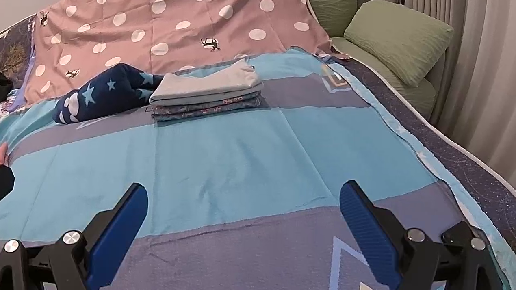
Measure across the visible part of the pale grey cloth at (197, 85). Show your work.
Physical span ≈ 22.4 cm
Endpoints: (152, 94), (257, 75)
Span in pixels = √((257 − 152)² + (94 − 75)²) = 107 px
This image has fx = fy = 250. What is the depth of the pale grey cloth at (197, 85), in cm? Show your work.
Depth = focal length × physical span ÷ span in pixels = 250 × 22.4 ÷ 107 = 52.3 cm
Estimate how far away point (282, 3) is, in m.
1.091
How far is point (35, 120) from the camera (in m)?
0.641
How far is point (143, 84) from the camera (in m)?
0.592
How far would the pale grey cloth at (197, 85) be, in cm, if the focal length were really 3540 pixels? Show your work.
Depth = focal length × physical span ÷ span in pixels = 3540 × 22.4 ÷ 107 = 741.1 cm
